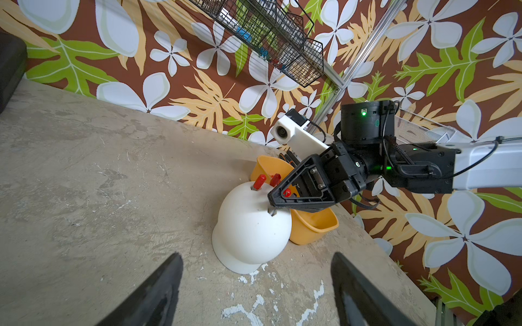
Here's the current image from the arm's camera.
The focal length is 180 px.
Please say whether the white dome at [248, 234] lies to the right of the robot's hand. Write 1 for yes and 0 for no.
0
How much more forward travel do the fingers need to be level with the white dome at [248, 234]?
Ignoring sideways offset, the white dome at [248, 234] is ahead of the fingertips along the approach axis by 4.4 in.
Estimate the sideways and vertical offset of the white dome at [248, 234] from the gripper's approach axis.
In the gripper's frame, pointing the fingers straight at the white dome at [248, 234] calls for a shift of 0.6 in left and 4.1 in down.
